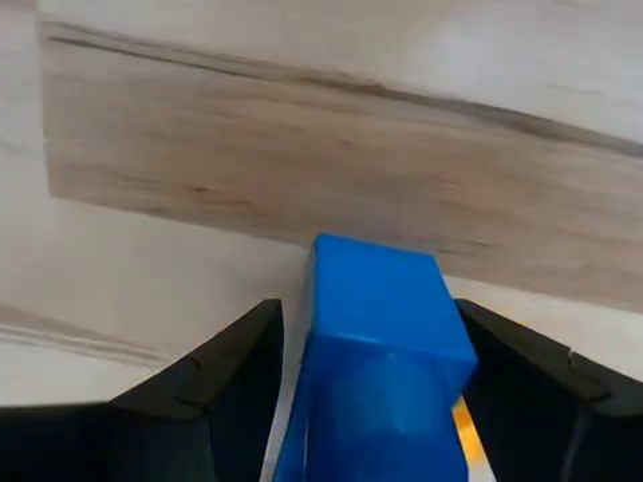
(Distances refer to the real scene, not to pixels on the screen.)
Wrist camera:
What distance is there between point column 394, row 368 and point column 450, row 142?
~2.2 in

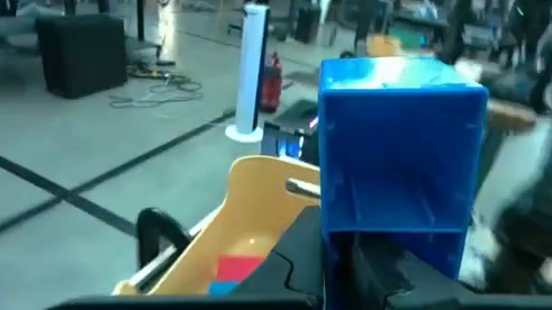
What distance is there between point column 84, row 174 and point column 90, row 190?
~6.6 in

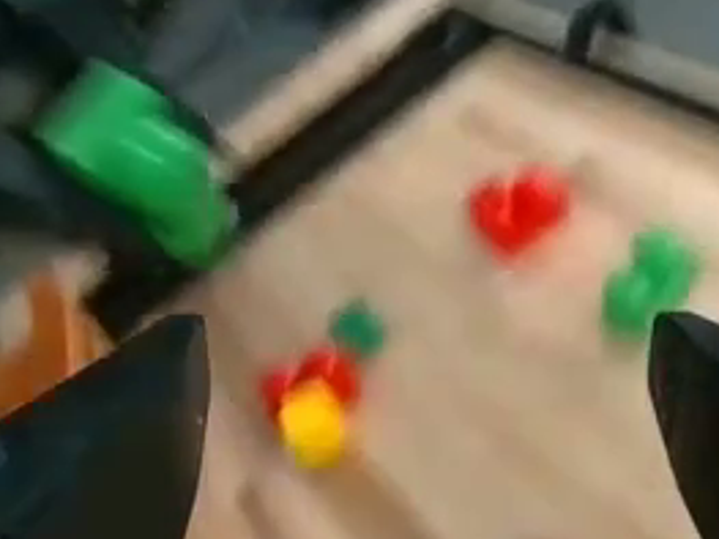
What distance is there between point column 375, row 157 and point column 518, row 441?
~12.8 in

